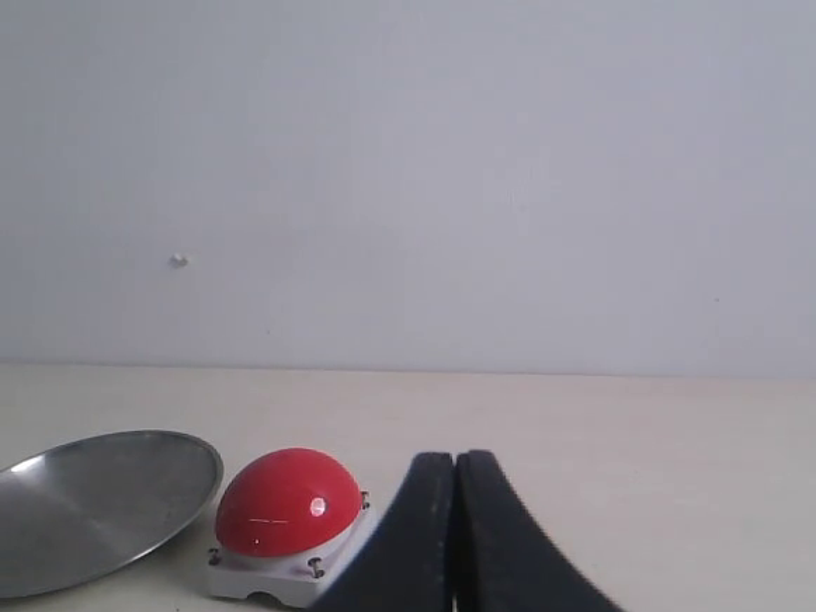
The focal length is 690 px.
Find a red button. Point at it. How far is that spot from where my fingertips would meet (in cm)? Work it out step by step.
Where the fingertips would meet: pixel (456, 504), depth ≈ 12.0 cm
Red button: pixel (291, 499), depth ≈ 42.2 cm
Forward = object depth - fingertip depth = 42.2 - 12.0 = 30.2 cm
Right of the fingertips ≈ -9.6 cm
Down from the fingertips ≈ 8.1 cm
Straight-line distance = √(forward² + right² + down²) = √(30.2² + (-9.6)² + 8.1²) = 32.7 cm
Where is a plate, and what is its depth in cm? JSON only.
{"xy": [91, 504], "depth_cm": 53.4}
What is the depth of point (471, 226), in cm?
67.4
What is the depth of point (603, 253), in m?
0.662
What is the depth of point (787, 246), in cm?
63.0
